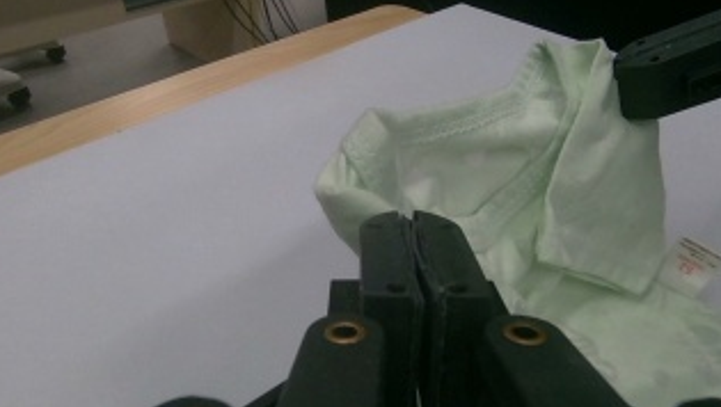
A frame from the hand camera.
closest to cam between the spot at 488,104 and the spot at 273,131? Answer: the spot at 488,104
